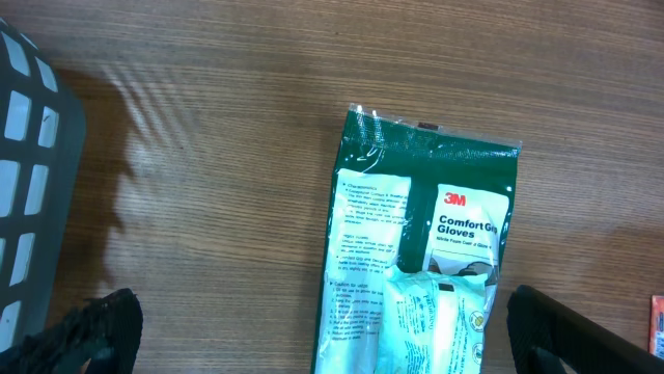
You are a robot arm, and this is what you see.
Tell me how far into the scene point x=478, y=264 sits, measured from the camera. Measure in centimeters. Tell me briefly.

Point x=478, y=264 lies at roughly 23.9 centimeters from the camera.

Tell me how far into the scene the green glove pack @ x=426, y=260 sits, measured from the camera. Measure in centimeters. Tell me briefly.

The green glove pack @ x=426, y=260 lies at roughly 23.7 centimeters from the camera.

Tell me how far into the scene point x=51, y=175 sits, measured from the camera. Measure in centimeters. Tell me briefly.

Point x=51, y=175 lies at roughly 21.2 centimeters from the camera.

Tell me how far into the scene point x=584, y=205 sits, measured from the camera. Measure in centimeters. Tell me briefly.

Point x=584, y=205 lies at roughly 27.0 centimeters from the camera.

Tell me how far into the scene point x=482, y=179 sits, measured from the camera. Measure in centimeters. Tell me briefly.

Point x=482, y=179 lies at roughly 24.0 centimeters from the camera.

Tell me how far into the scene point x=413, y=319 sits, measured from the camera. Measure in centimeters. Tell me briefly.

Point x=413, y=319 lies at roughly 20.3 centimeters from the camera.

